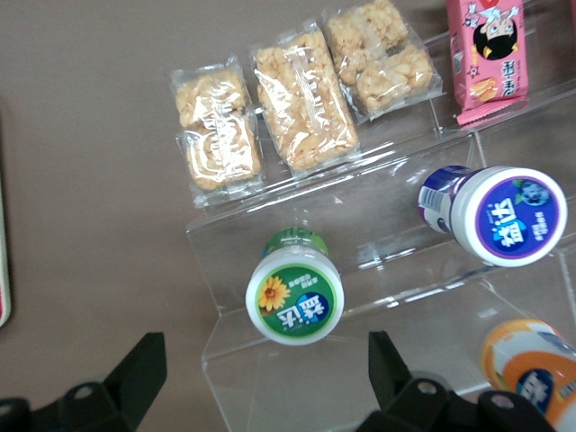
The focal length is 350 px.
In this photo, the way the green gum must go, left or right, to reach the blue gum bottle at [494, 213] is right.
Carrying the orange-labelled bottle at [530, 373] to the green gum means a horizontal move to the left in the frame.
The vertical direction in the picture that takes the orange-labelled bottle at [530, 373] to the green gum is up.
Considering only the image's vertical axis, the way the green gum lies from the blue gum bottle at [494, 213] is down.
